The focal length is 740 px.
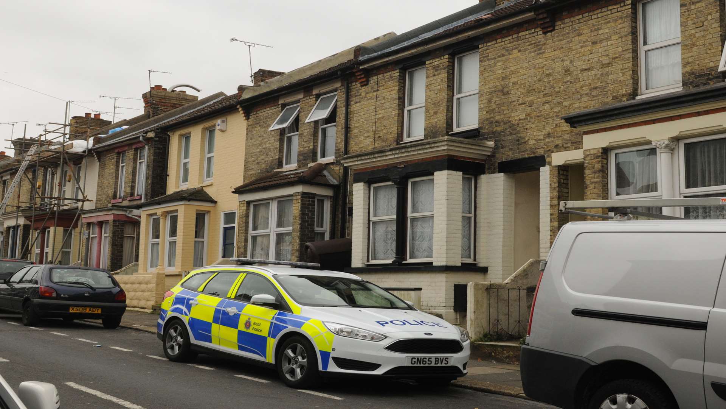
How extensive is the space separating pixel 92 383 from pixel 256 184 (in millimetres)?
11895

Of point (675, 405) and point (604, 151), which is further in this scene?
point (604, 151)

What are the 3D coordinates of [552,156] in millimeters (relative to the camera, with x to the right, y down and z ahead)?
(3509, -880, 13742)

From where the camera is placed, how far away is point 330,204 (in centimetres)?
1912

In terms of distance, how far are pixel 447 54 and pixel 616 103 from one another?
14.8 ft

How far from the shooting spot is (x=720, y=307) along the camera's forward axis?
5281 millimetres

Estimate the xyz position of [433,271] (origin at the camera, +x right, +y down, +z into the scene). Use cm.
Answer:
(139, 132, 1457)

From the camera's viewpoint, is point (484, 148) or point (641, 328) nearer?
point (641, 328)

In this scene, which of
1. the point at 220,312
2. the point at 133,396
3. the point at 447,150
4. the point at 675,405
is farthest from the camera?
the point at 447,150

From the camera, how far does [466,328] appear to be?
13.3m

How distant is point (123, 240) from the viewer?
28.2 m

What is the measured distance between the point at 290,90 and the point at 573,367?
1579 cm

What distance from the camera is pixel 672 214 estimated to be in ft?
36.4

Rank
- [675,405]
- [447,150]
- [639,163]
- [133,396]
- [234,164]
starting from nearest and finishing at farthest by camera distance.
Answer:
[675,405] → [133,396] → [639,163] → [447,150] → [234,164]

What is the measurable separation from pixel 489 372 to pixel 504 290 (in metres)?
2.46

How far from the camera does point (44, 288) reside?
15516mm

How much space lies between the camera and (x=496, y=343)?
11672 millimetres

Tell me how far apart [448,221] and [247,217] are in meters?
7.97

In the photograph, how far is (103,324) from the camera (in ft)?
54.3

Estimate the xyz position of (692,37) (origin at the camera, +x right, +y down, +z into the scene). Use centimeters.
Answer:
(523, -264, 1177)

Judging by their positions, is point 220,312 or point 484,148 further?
point 484,148

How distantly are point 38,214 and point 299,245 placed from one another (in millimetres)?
20373

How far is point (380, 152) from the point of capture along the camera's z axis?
15977 mm
